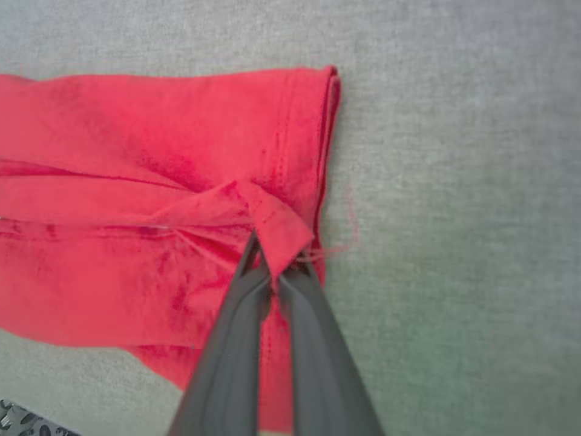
What's the range from the camera to the point at (132, 270) in inches?
I'd say 5.1 in.
How far does the camera sit from the point at (552, 359) in inches?
3.7 in or so.
nearer the camera? the point at (488, 336) or the point at (287, 48)
Pretty sure it's the point at (488, 336).
From the camera, how far is the point at (273, 181) in inches?
I'd say 4.2 in.
Range to the point at (233, 222) in inches?
4.5 in or so.
depth of the point at (301, 214)
Measure in inches.
I'd say 4.3 in.
